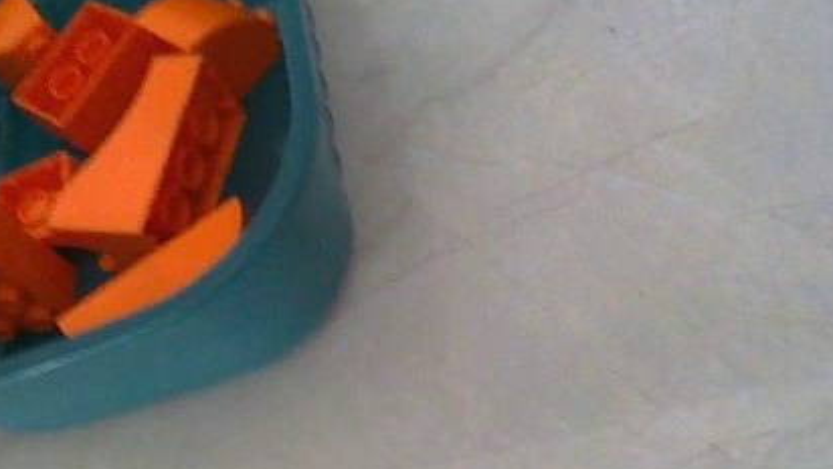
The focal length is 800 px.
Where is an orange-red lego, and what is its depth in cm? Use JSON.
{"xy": [156, 176], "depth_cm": 23.6}
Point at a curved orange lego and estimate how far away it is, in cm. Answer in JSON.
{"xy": [197, 21], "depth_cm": 25.8}
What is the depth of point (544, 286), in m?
0.21
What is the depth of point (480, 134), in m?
0.24
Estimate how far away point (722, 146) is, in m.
0.21
